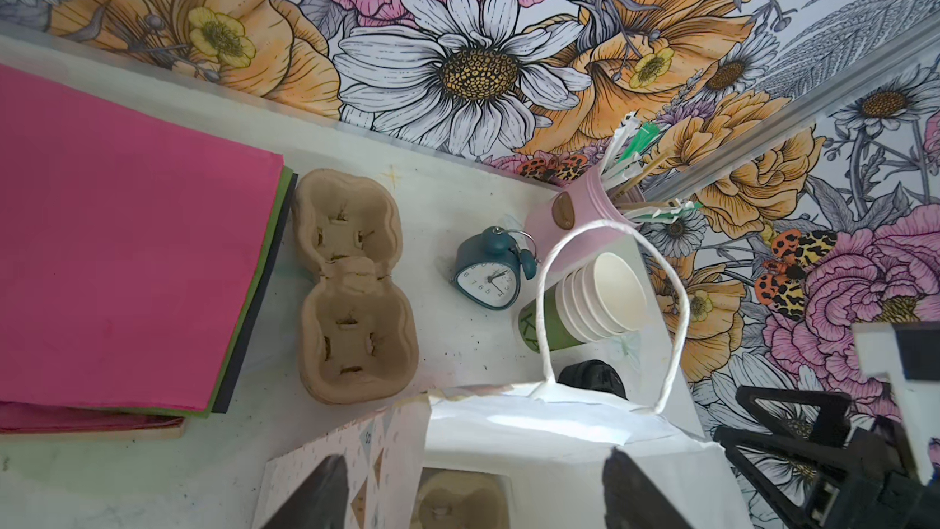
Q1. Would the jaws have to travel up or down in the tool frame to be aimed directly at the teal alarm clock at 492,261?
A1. It's down.

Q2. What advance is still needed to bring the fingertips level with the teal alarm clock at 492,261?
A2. About 338 mm, forward only.

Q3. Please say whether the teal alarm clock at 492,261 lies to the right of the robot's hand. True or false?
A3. True.

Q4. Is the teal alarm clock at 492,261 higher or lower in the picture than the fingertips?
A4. The teal alarm clock at 492,261 is higher in the picture.

